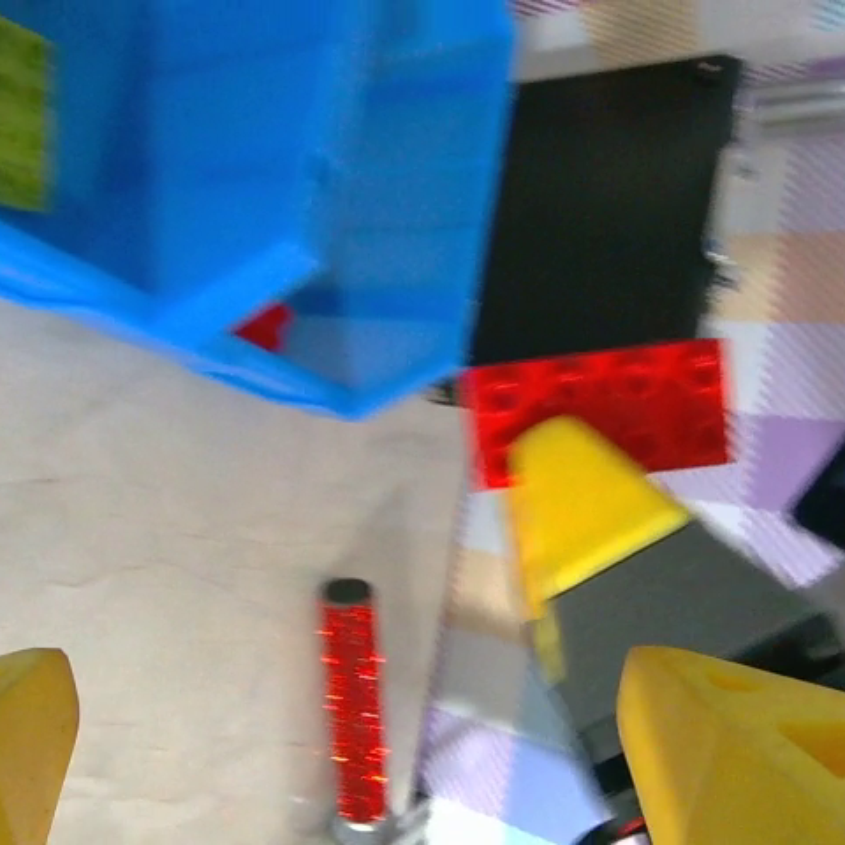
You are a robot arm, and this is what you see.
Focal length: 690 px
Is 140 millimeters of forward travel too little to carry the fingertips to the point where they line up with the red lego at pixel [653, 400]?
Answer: No.
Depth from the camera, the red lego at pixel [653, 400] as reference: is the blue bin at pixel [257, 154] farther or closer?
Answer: Farther.
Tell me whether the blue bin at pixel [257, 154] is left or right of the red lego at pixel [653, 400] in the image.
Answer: Left.
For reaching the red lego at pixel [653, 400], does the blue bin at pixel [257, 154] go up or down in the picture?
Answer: Down.
